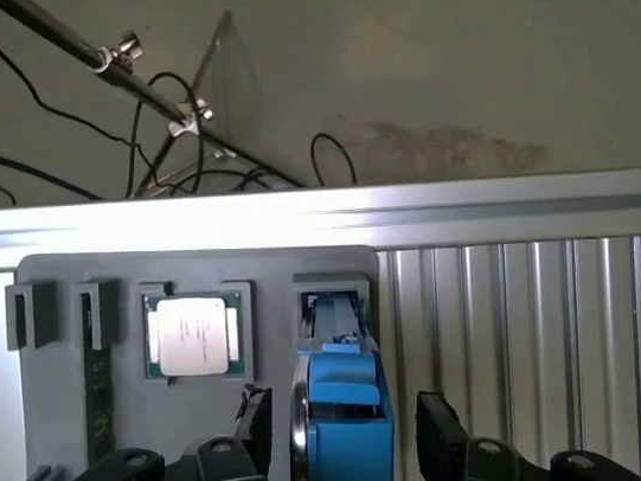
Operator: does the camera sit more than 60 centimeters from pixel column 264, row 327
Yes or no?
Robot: No
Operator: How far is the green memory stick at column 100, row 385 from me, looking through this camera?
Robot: 25.3 centimeters
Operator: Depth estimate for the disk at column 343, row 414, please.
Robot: 11.4 centimeters
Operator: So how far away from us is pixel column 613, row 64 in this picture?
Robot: 110.7 centimeters
